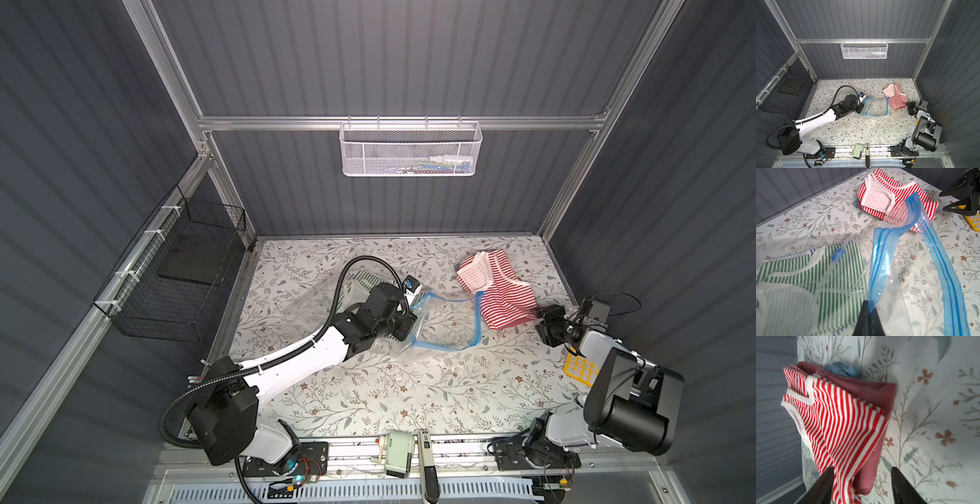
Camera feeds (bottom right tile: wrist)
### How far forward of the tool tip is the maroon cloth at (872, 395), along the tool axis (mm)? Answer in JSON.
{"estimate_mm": 47}

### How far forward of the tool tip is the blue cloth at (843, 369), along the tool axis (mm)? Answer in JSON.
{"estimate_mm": 97}

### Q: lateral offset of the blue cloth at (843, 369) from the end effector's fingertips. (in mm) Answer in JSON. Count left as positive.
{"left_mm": 30}

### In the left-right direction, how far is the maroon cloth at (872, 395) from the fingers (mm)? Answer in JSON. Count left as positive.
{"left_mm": -9}

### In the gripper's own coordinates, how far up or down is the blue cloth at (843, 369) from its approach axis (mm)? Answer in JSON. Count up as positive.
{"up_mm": 75}

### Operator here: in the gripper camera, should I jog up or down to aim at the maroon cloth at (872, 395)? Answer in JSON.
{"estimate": "up"}

